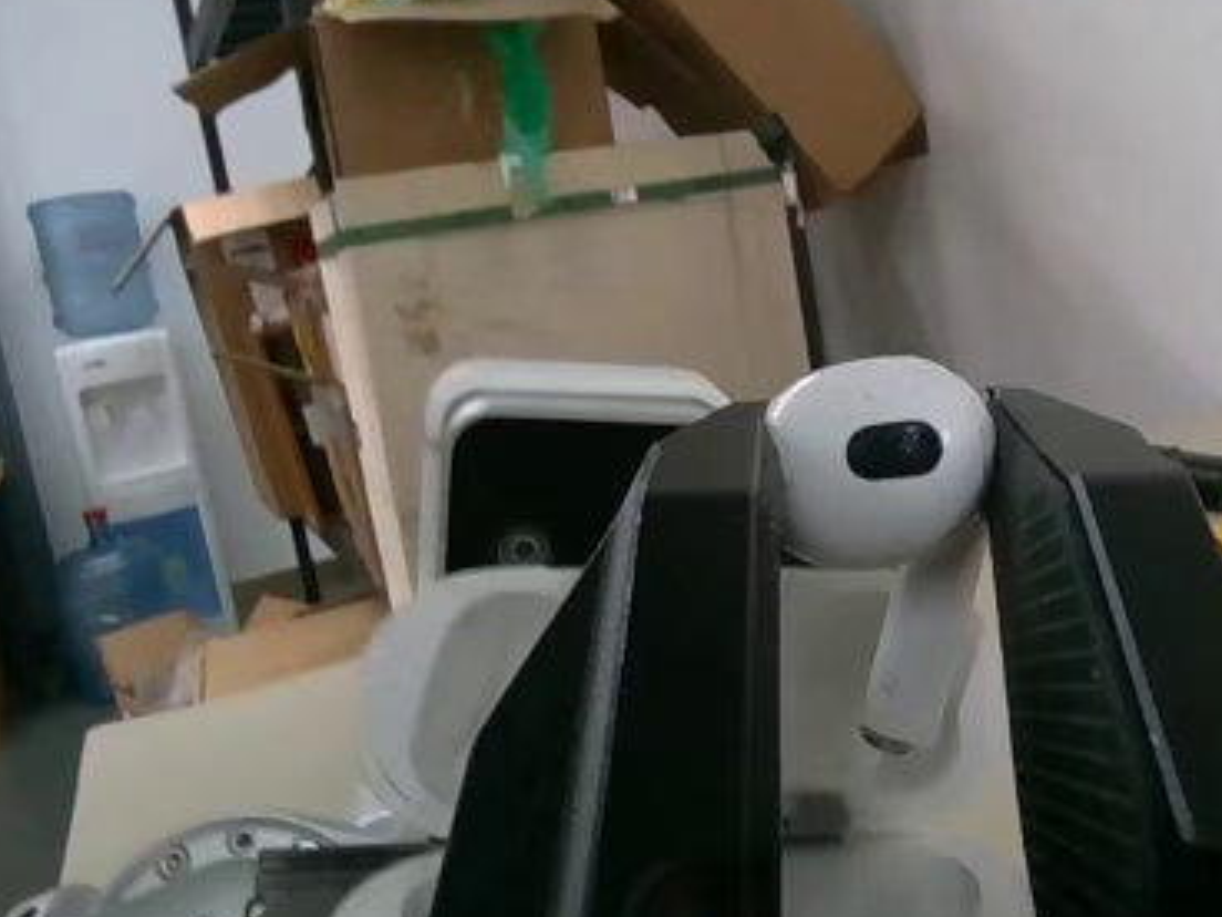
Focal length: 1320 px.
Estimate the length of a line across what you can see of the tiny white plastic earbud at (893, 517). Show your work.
Physical span ≈ 3.1 cm
Endpoints: (870, 362), (928, 746)
Span in pixels = sqrt((928 - 870)^2 + (746 - 362)^2) = 388 px
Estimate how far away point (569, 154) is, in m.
1.17
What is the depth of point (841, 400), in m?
0.10
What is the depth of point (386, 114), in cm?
110.3
